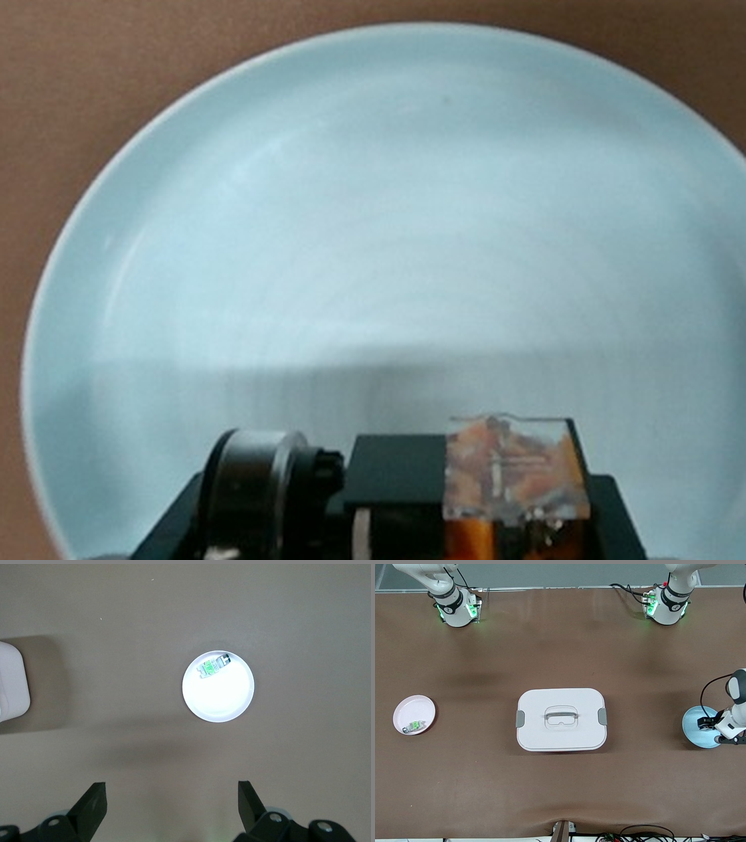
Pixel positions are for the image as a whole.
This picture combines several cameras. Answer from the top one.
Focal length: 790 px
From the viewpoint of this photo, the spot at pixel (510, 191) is 17.4 cm away.
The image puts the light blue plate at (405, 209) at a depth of 17.9 cm.
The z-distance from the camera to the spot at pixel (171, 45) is 17.9 cm.
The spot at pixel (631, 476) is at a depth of 19.1 cm.
